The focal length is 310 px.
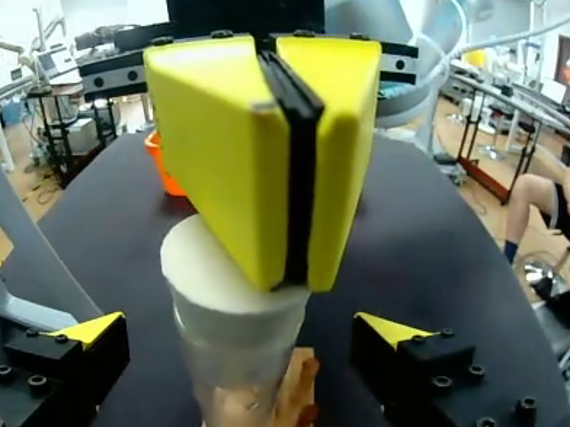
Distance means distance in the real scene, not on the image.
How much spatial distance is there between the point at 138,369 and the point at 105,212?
0.847 ft

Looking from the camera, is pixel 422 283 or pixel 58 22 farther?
pixel 58 22

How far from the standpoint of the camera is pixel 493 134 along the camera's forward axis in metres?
3.161

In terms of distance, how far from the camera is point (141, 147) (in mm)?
568

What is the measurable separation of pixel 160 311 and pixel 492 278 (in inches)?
15.76

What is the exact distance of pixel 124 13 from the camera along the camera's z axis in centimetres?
399.0

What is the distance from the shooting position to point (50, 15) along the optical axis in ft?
11.793

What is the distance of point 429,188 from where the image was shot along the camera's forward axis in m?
0.505

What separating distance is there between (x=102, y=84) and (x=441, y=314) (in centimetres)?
34.9

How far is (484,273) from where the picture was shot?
1.116ft

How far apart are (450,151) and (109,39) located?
17.883 feet

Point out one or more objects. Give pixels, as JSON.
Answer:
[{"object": "white stopper", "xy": [210, 279]}]

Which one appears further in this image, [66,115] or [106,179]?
[66,115]

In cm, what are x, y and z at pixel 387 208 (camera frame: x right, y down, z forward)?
(15.4, -0.7, 44.5)

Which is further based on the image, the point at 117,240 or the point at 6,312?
the point at 117,240

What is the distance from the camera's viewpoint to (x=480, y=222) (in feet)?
1.413

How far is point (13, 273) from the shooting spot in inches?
10.70

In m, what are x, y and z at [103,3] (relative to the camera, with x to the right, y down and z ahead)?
(-3.028, -3.751, 3.794)
